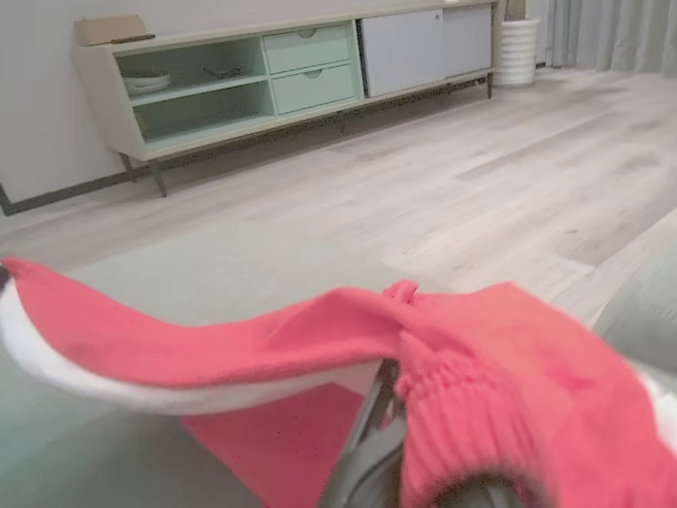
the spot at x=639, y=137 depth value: 196 cm.
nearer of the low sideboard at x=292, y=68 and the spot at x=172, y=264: The spot at x=172, y=264.
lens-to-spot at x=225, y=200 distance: 191 cm.
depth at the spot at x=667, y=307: 40 cm.
